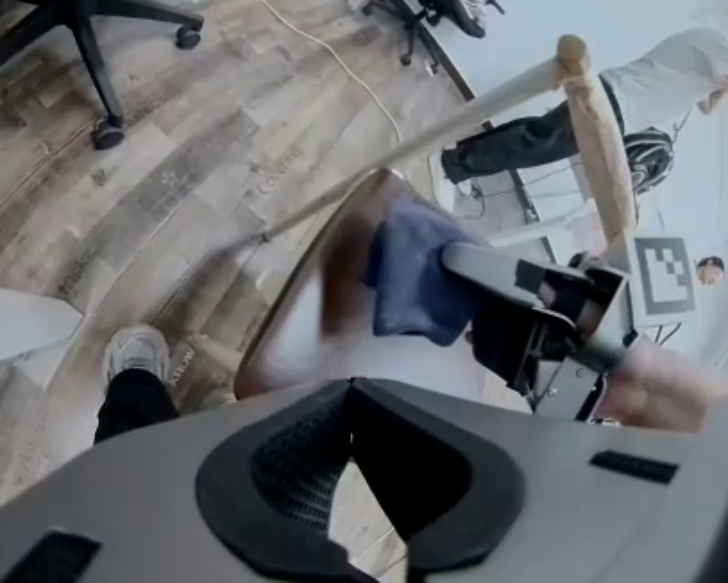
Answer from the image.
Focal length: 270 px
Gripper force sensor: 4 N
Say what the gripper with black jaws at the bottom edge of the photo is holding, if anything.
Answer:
Nothing
what's the real distance the cloth at column 408, row 272 to the point at column 251, row 360
Roughly is fine.
Answer:
0.14 m.
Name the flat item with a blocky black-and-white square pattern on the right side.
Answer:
A fiducial marker
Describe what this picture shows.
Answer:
In a room with a wood-look floor, a second gripper presses a dark blue cloth onto a wooden chair, with office chairs and a person in the background.
If you measured from the camera, would the point at column 228, row 220 or the point at column 346, row 68 be closer?
Answer:
The point at column 228, row 220.
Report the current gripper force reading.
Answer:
The gripper force sensor reads 4 N.
Is the cloth at column 408, row 272 less than 0.36 m away from where the picture was taken?
Answer:
Yep.
Give me the depth of the point at column 471, row 118. Roughly is fine.
Answer:
0.25 m.
